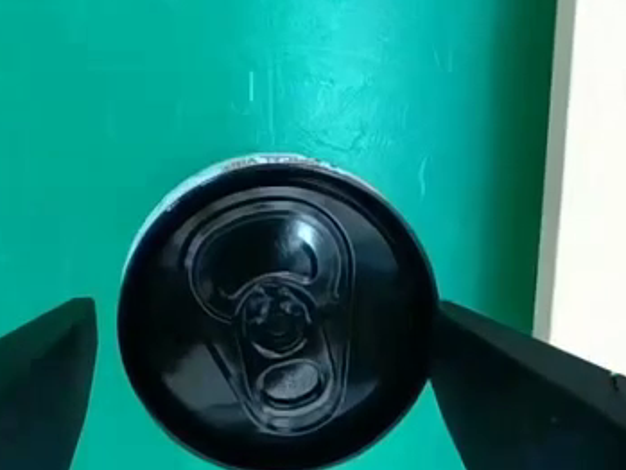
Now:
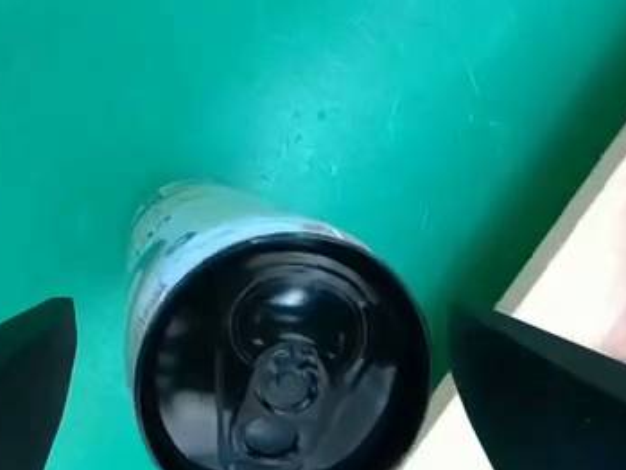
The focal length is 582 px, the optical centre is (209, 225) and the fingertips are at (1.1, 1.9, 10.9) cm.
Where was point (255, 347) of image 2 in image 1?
[229, 297]
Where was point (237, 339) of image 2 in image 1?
[204, 295]
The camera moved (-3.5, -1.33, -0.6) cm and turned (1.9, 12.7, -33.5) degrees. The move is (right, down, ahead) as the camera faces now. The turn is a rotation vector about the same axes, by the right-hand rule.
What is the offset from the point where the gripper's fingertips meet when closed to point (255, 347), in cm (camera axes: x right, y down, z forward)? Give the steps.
In image 1: (229, 297)
Lens distortion: small
With the camera's turn undone = (229, 297) rotated by (-1.9, -12.7, 33.5) degrees = (55, 279)
Disparity in x = 55 − 255 = -200 px
Pixels from centre = 55 − 209 = -154 px
Depth = (focal length × move right − pixels from centre × move ahead) ÷ disparity = (582 × (-3.5) − (-154) × (-0.6)) ÷ (-200) = (-2037 − 92.4) ÷ (-200) = -2129.4 ÷ (-200) = 10.6 cm
Right of the camera = (x − centre x) × depth ÷ focal length = (255 − 209) × 10.6 ÷ 582 = 0.8 cm
Down from the camera = (y − centre y) × depth ÷ focal length = (347 − 225) × 10.6 ÷ 582 = 2.2 cm
Offset = (right, down, depth) − fingertips = (0.8, 2.2, 10.6) − (1.1, 1.9, 10.9) = (-0.3, 0.3, -0.3) cm
Would closing now pinch that exact spot? yes
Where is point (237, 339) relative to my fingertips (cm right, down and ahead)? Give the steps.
In image 1: (204, 295)
Lens distortion: small
With the camera's turn undone = (204, 295) rotated by (-1.9, -12.7, 33.5) degrees = (34, 264)
Disparity in x = 34 − 237 = -203 px
Pixels from centre = 34 − 209 = -175 px
Depth = (focal length × move right − pixels from centre × move ahead) ÷ disparity = (582 × (-3.5) − (-175) × (-0.6)) ÷ (-203) = (-2037 − 105) ÷ (-203) = -2142 ÷ (-203) = 10.6 cm
Right of the camera = (x − centre x) × depth ÷ focal length = (237 − 209) × 10.6 ÷ 582 = 0.5 cm
Down from the camera = (y − centre y) × depth ÷ focal length = (339 − 225) × 10.6 ÷ 582 = 2.1 cm
Offset = (right, down, depth) − fingertips = (0.5, 2.1, 10.6) − (1.1, 1.9, 10.9) = (-0.6, 0.2, -0.3) cm
Would closing now pinch that exact spot? yes
